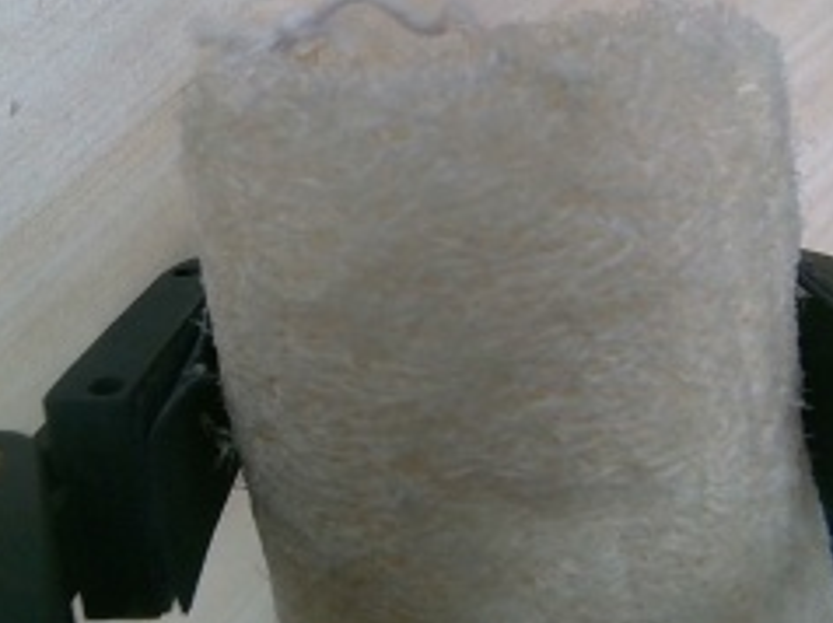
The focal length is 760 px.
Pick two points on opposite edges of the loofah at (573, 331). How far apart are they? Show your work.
True size ≈ 5.7 cm
Edge pixels: (223, 369), (793, 308)
Size in pixels = √((793 − 223)² + (369 − 308)²) = 573 px
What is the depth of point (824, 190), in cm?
19.8
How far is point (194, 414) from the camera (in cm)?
7.8
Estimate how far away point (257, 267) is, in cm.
7.0
